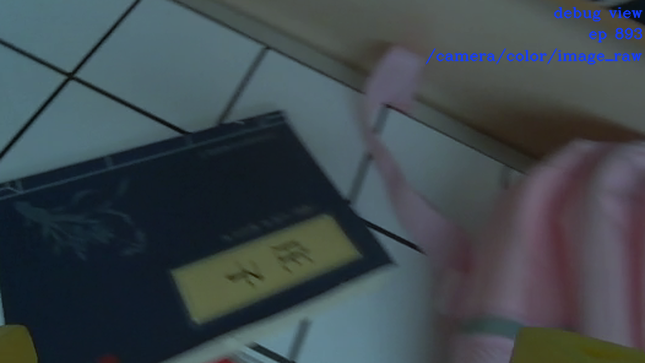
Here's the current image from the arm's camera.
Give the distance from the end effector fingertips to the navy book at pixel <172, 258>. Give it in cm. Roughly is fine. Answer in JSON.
{"estimate_cm": 17}
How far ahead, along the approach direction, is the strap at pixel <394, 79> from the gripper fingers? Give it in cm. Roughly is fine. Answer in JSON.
{"estimate_cm": 28}
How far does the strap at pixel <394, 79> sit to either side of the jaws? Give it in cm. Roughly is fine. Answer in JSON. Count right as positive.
{"right_cm": 9}
